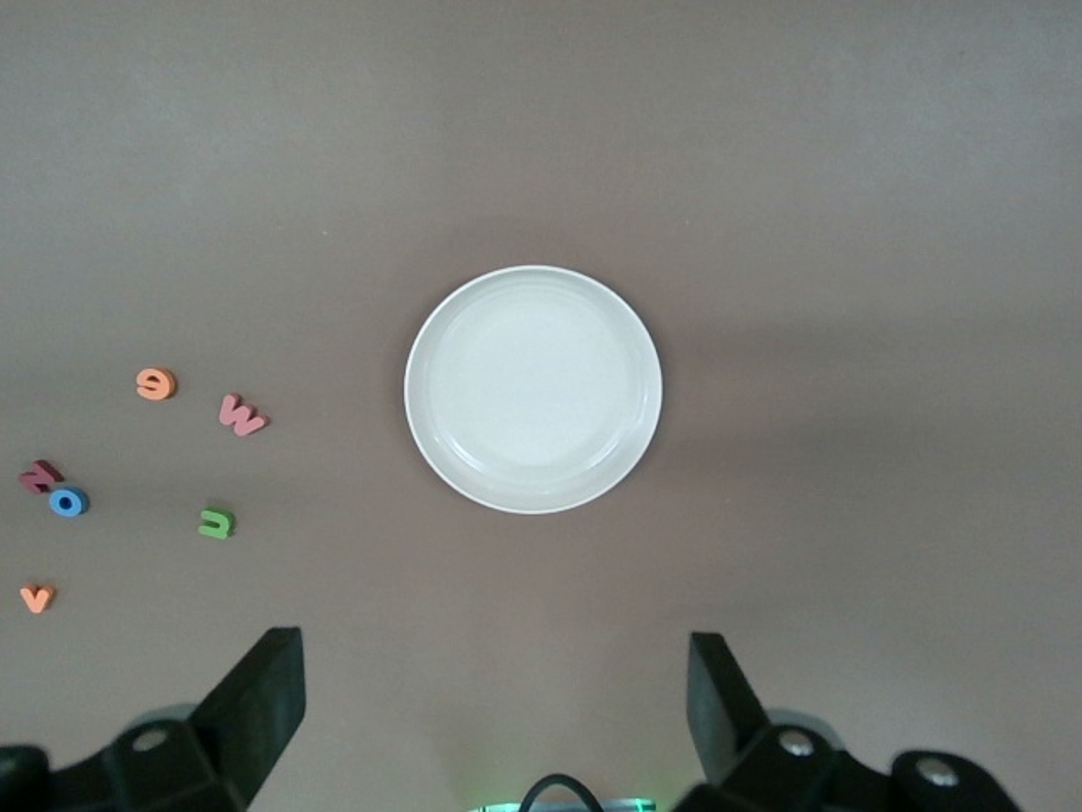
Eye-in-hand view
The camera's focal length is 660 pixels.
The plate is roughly 20 cm across.
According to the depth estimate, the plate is 52 cm from the camera.
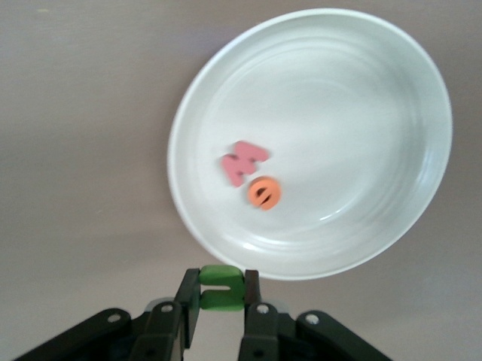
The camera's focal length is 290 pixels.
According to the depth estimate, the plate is 20 cm from the camera.
